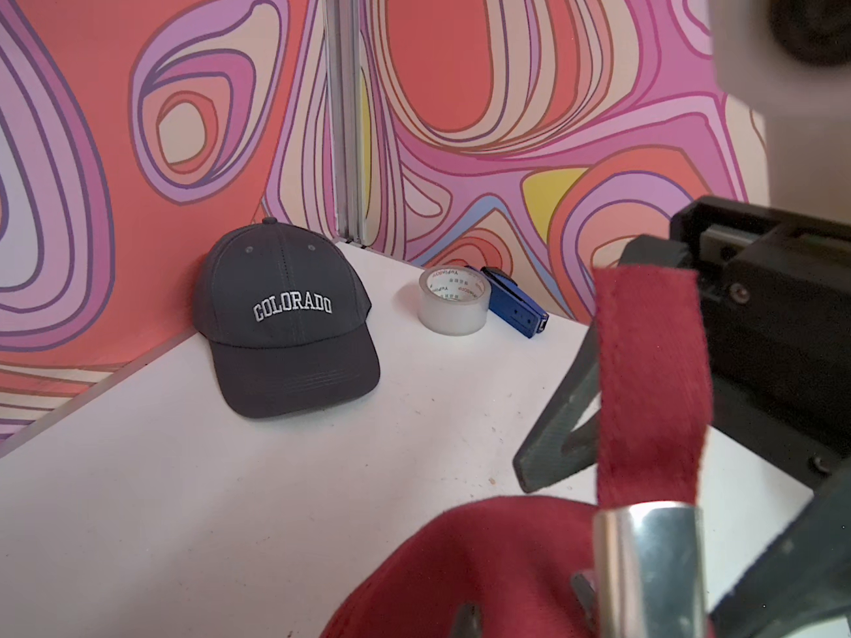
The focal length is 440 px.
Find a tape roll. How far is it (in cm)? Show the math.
Position in the image: (455, 287)
Opposite edges: (421, 300), (489, 300)
Apparent size = 489 - 421 = 68 px
Real size ≈ 8.9 cm
Distance = focal length · real size / apparent size = 440 · 8.9 / 68 = 57.6 cm
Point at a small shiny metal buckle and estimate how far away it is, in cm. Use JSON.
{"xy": [633, 543], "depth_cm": 7.4}
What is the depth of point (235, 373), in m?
0.455
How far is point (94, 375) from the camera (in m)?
0.457
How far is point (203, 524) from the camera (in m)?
0.350
